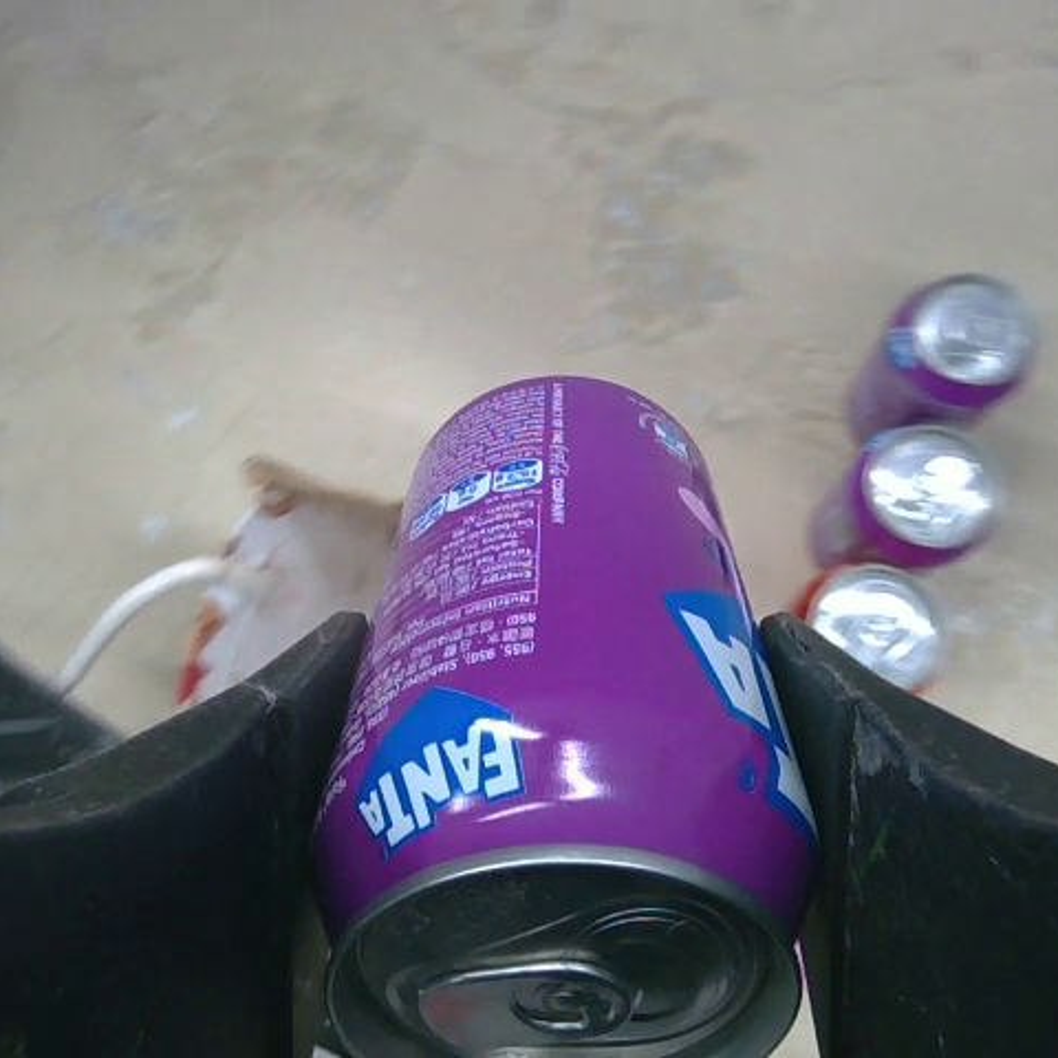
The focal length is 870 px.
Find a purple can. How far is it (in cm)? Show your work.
Position in the image: (953, 353)
Edges: (864, 366), (1036, 336)
Span in pixels = √((1036 − 864)² + (366 − 336)²) = 175 px
Real span ≈ 7.8 cm
Depth = focal length × real span / span in pixels = 870 × 7.8 / 175 = 38.8 cm
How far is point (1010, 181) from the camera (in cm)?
52.0
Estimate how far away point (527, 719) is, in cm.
9.3
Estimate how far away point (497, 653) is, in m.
0.100
